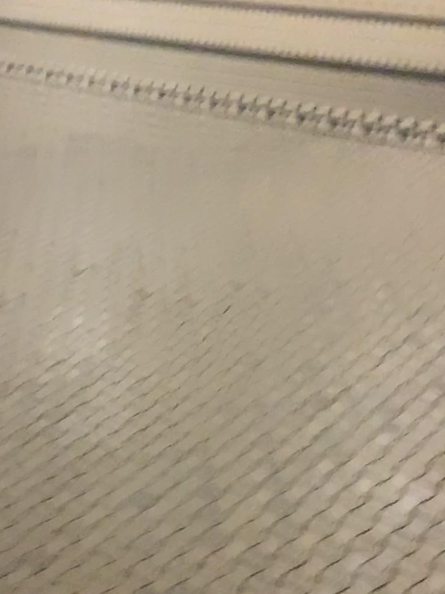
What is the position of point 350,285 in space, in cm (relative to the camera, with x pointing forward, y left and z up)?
(207, -27, 2)

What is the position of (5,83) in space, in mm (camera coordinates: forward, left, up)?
(3709, 838, 819)

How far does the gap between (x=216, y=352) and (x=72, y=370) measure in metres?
0.29

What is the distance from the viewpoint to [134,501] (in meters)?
1.53

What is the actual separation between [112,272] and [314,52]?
172 centimetres

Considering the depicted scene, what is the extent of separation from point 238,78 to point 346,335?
5.65 ft

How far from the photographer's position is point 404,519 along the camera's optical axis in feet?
4.72

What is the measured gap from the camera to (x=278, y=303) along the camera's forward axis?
203 centimetres

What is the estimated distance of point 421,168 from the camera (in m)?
2.58

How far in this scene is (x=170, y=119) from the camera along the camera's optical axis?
10.4 feet

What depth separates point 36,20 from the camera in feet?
14.8

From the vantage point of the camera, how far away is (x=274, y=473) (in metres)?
1.56

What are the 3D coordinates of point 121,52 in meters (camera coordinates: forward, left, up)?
(3.89, 0.41, 0.98)

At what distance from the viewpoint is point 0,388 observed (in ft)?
6.08

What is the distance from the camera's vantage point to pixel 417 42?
357 centimetres
